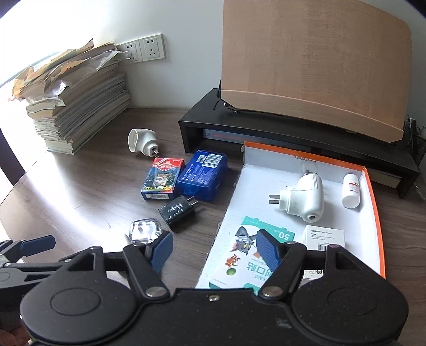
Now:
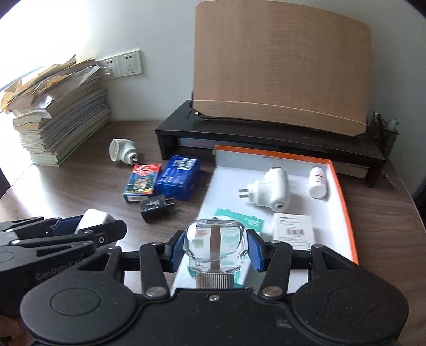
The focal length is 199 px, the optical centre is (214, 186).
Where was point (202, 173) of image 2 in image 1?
[229, 171]
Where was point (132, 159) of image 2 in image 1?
[152, 151]
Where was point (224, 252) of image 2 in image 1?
hidden
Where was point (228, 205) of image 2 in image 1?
[257, 211]
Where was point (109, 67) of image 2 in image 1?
[129, 52]
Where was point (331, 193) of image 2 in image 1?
[364, 204]
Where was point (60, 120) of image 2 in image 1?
[75, 107]
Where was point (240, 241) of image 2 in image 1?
hidden
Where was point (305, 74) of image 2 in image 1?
[344, 69]
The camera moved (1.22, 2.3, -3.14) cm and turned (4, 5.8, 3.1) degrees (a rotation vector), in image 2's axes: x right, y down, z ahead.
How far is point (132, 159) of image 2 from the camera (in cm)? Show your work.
Same point in image 1: (152, 151)
Lens distortion: too large to triangulate
Estimated depth ≈ 41.4 cm
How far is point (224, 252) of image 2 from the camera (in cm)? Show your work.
Same point in image 1: hidden, so can't triangulate
Estimated depth ≈ 11.9 cm
